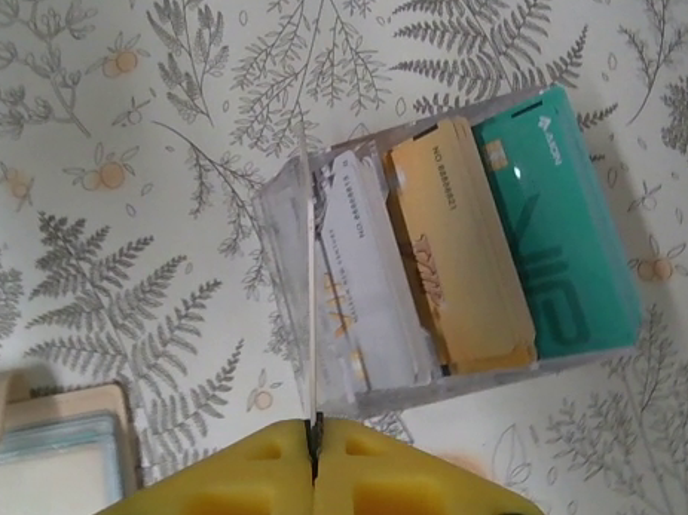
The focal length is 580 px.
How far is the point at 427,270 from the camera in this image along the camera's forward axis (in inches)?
8.94

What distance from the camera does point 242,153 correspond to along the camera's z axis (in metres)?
0.271

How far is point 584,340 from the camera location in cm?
21.0

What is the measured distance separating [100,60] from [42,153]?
54 millimetres

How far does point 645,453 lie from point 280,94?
23.3 centimetres

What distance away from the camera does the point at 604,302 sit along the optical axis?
205mm

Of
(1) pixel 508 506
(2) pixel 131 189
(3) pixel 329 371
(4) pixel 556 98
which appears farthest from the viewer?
(2) pixel 131 189

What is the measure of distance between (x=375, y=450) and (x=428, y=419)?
19.1 centimetres

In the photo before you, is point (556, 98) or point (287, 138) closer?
point (556, 98)

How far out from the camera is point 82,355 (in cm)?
25.3

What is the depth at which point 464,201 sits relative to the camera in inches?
8.43

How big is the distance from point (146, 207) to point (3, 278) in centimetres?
7.2

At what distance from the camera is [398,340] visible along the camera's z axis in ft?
0.711

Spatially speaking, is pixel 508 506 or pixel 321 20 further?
pixel 321 20

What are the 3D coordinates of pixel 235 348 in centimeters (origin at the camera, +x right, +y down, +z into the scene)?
(-4.9, 4.0, 25.9)

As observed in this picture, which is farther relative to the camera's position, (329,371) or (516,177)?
(329,371)

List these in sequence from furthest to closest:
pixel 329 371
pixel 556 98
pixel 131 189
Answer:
1. pixel 131 189
2. pixel 329 371
3. pixel 556 98

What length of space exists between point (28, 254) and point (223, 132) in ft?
0.348

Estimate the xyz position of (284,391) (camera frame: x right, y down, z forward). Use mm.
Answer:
(-27, 59, 259)

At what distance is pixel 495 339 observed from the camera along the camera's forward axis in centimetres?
21.1

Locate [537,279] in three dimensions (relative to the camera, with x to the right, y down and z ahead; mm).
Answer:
(71, 8, 219)

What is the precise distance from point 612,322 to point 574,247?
0.028 m

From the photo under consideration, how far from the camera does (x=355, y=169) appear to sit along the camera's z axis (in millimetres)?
221
